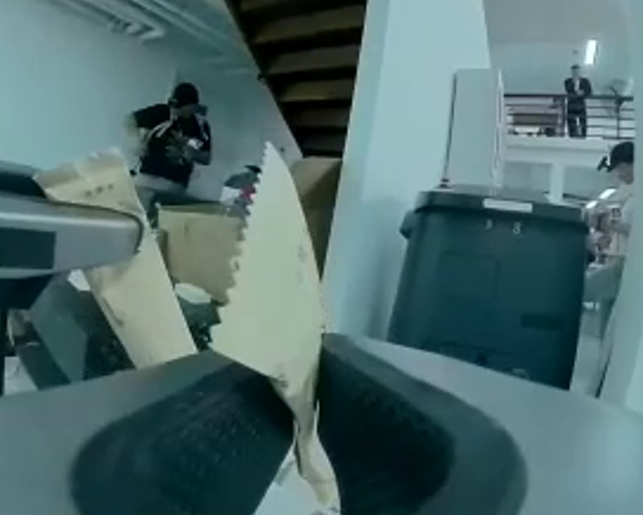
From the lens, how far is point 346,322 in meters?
1.212

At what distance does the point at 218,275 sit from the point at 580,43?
20.031 ft

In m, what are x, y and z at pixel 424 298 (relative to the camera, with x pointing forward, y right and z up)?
(1.087, 0.309, -0.131)

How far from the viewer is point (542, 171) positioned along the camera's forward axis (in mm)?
4977

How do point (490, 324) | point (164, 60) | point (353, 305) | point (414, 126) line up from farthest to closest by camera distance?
point (164, 60)
point (414, 126)
point (353, 305)
point (490, 324)

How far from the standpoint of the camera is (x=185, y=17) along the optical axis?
8.687ft

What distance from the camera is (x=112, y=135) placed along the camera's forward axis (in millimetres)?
3078

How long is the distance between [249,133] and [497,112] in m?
3.138

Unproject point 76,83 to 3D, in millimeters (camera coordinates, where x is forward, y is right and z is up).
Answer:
(2637, -2310, 1493)

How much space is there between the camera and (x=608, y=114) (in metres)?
4.536

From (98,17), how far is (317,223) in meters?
3.183

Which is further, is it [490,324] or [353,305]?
[353,305]

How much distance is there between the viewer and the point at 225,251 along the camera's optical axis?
117.5cm

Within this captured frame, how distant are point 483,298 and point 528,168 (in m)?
5.142

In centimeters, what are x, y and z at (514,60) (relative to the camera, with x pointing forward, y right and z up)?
(468.7, 315.2, 298.2)

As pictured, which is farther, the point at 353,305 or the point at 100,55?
the point at 100,55

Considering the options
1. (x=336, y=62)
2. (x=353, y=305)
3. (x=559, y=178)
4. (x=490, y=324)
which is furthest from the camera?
(x=559, y=178)

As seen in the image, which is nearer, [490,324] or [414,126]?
[490,324]

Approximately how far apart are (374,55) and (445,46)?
34.66 inches

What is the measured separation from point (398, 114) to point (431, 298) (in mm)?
704

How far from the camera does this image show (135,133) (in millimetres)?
3099

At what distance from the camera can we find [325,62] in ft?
7.572

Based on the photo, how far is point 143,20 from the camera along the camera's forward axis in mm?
2589
